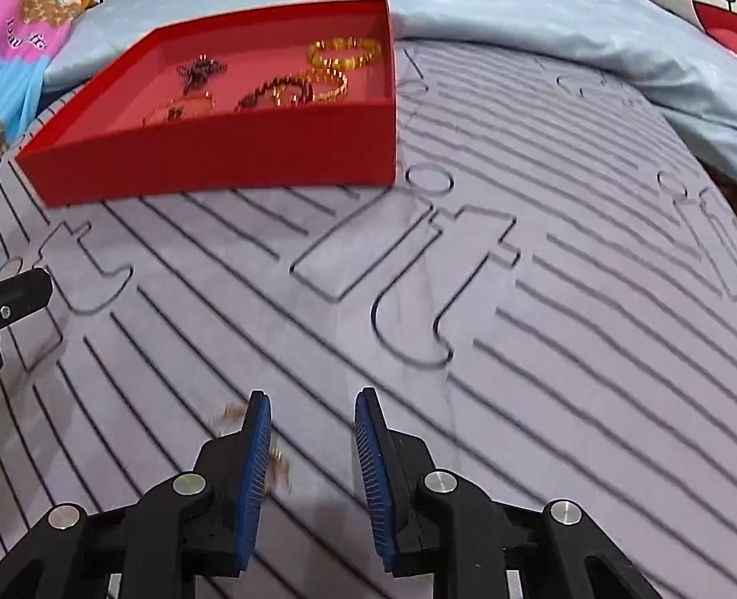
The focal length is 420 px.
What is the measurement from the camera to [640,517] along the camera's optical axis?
0.115 metres

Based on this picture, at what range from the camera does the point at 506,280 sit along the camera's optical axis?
17.9 cm

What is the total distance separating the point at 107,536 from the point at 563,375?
0.157m

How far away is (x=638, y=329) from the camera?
161 millimetres

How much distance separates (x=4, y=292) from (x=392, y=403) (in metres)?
0.160

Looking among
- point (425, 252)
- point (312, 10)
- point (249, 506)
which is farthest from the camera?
point (312, 10)

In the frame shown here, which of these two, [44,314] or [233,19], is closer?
[44,314]

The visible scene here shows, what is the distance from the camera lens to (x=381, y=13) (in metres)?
0.326

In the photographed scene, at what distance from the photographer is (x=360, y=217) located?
7.98 inches

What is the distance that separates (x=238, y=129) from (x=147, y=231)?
0.252 ft

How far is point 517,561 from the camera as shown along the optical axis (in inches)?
2.66

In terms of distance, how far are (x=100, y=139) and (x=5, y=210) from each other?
0.492 ft

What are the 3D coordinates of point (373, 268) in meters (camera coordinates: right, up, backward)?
(0.002, 0.014, -0.184)

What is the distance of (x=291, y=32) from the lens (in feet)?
1.124

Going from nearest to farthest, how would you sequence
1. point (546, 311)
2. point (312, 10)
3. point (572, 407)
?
point (572, 407) → point (546, 311) → point (312, 10)

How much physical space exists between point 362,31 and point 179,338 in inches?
13.14

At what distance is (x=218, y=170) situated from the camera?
0.206m

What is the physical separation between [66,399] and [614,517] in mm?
228

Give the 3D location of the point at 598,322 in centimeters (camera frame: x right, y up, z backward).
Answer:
(10.2, -1.0, -16.4)

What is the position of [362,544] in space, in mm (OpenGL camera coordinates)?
(0, -79, -119)

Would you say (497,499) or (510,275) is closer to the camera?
(497,499)

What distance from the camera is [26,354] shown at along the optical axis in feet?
0.522

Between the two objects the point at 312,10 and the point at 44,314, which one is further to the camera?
the point at 312,10
